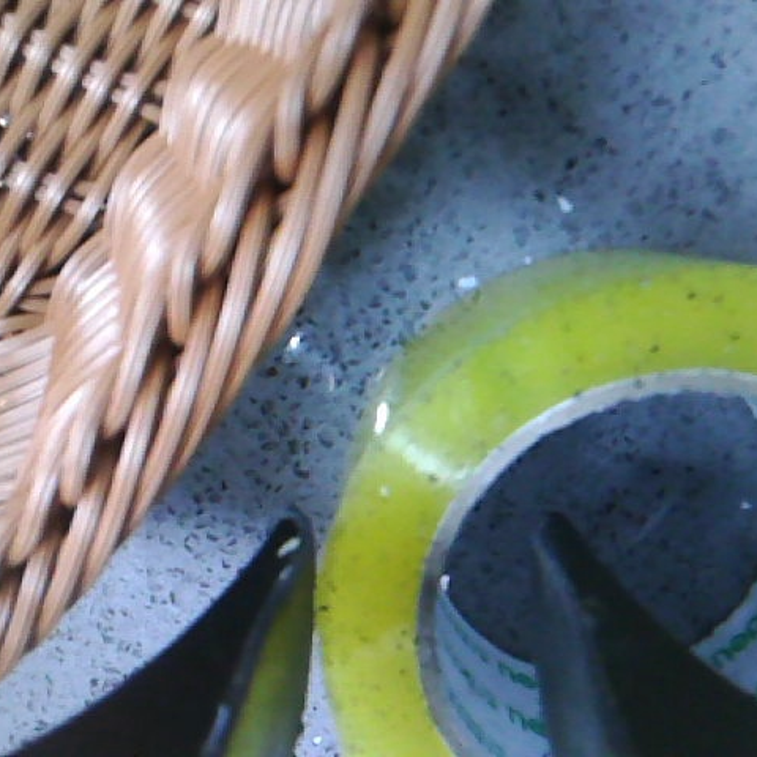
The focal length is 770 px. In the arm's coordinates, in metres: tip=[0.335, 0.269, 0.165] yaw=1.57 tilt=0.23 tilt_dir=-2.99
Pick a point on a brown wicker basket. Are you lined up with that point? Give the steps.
Brown wicker basket: at (136, 174)
Where the gripper would land: (422, 571)
Gap right in the image ≈ -0.043 m
Gap up in the image ≈ 0.062 m
Image right, in the arm's axes = (cos(yaw), sin(yaw)) = (cos(1.57), sin(1.57)) = (0.001, 1.000)
Image up, in the arm's axes = (-sin(yaw), cos(yaw)) = (-1.000, 0.001)
Move = gap right × image right + gap up × image up = -0.043 × (0.001, 1.000) + 0.062 × (-1.000, 0.001) = (-0.062, -0.043) m
New position = tip + move = (0.335, 0.269) + (-0.062, -0.043) = (0.273, 0.226) m
Distance to move = √((-0.062)² + (-0.043)²) = 0.075 m
Lined up (within 0.02 m)? 0.075 ≥ 0.02, so no
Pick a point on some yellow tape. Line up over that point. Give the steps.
Yellow tape: at (563, 327)
Where the gripper would land: (422, 571)
Gap right in the image ≈ 0.021 m
Gap up in the image ≈ 0.037 m
Image right, in the arm's axes = (cos(yaw), sin(yaw)) = (cos(1.57), sin(1.57)) = (0.001, 1.000)
Image up, in the arm's axes = (-sin(yaw), cos(yaw)) = (-1.000, 0.001)
Move = gap right × image right + gap up × image up = 0.021 × (0.001, 1.000) + 0.037 × (-1.000, 0.001) = (-0.037, 0.021) m
New position = tip + move = (0.335, 0.269) + (-0.037, 0.021) = (0.298, 0.290) m
Distance to move = √((-0.037)² + 0.021²) = 0.043 m
Lined up before moving (within 0.02 m)? 0.043 ≥ 0.02, so no
